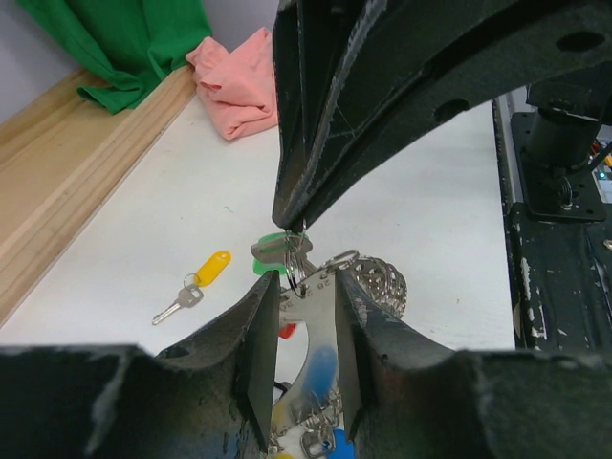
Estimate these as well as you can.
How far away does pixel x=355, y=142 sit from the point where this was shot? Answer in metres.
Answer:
0.110
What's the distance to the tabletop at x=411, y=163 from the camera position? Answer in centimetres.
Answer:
46.7
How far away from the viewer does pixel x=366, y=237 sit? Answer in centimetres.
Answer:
39.2
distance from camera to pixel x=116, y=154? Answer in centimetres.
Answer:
49.6
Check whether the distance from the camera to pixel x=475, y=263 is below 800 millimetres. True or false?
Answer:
true
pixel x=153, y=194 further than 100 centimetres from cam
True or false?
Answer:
false
